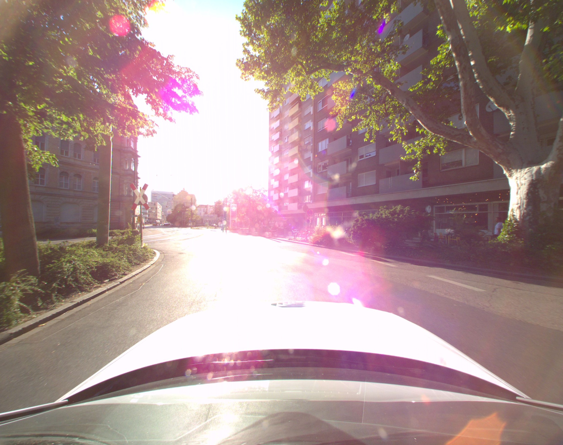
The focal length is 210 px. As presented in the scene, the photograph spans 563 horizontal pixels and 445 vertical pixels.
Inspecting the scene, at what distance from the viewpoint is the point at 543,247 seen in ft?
21.0

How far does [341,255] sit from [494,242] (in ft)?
18.0

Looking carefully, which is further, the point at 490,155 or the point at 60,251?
the point at 490,155

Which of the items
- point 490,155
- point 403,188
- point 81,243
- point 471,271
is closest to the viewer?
point 471,271

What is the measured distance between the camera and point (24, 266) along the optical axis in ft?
12.8

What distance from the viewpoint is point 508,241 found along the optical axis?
7.06 m

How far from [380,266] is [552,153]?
582cm

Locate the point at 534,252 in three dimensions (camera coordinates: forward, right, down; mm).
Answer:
(6453, 7640, 940)

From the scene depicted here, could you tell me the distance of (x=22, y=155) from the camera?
3.95 meters

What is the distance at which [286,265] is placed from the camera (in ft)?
25.5

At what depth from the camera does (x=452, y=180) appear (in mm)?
15134

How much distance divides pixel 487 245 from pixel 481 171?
964cm

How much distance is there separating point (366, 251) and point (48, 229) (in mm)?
36835

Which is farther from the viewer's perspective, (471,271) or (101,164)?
(101,164)

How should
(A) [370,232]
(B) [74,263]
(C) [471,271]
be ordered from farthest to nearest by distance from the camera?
(A) [370,232] → (C) [471,271] → (B) [74,263]

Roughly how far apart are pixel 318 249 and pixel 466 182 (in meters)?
10.3

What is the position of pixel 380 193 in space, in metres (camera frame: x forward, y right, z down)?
(19.24, 8.70, -2.51)

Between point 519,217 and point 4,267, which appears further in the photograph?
point 519,217

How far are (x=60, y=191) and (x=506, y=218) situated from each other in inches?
1660

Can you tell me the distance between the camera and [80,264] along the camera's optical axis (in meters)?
4.96

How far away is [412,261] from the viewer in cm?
898

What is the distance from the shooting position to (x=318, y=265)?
767 cm

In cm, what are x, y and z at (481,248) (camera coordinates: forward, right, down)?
(742, 692, 95)
